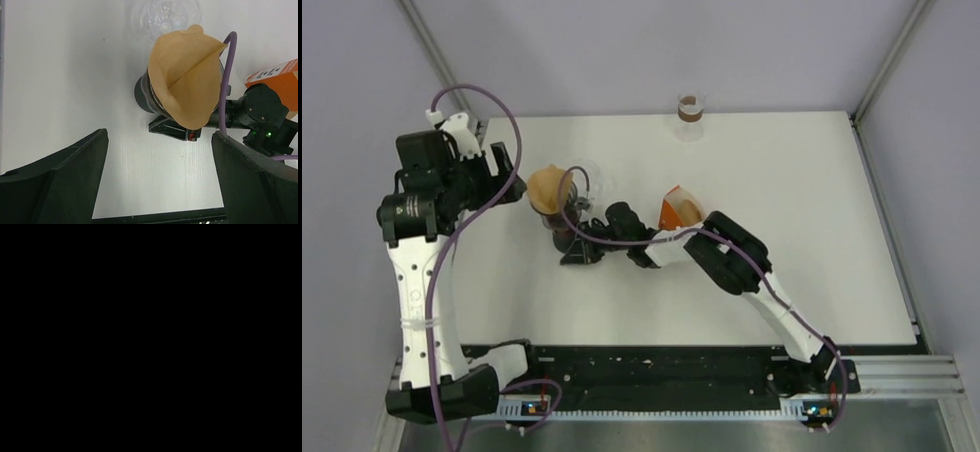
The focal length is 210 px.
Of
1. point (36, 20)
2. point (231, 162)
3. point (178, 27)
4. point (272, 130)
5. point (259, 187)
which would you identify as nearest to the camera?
point (259, 187)

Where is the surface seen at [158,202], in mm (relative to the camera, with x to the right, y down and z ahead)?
(20, 203, 466)

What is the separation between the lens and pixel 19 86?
1.366 ft

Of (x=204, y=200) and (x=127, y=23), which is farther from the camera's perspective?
(x=204, y=200)

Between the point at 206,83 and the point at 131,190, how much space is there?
0.312 meters

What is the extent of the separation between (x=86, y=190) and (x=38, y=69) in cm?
38.5

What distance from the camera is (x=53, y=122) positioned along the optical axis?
427 mm

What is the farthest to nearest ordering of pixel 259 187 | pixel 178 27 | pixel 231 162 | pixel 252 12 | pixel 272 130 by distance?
1. pixel 252 12
2. pixel 178 27
3. pixel 272 130
4. pixel 231 162
5. pixel 259 187

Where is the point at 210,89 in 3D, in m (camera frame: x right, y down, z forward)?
(0.072, -0.027, 0.241)

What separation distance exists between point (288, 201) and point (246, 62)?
51.1 centimetres

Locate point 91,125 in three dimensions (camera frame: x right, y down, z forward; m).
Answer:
(-0.121, 0.028, 0.440)

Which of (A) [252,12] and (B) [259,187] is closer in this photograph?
(B) [259,187]

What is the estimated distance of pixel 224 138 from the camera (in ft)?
0.400

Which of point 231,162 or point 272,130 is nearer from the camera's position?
point 231,162

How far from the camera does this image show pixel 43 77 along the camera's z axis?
423 millimetres

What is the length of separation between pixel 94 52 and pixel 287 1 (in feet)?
1.692

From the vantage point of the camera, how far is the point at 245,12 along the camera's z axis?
1.652 ft

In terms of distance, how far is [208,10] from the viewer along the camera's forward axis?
48.6 centimetres

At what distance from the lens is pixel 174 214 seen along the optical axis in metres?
0.474

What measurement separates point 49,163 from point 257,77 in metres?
0.495

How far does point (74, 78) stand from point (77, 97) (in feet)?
0.127

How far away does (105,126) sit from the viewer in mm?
445

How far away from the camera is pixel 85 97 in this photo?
17.24 inches
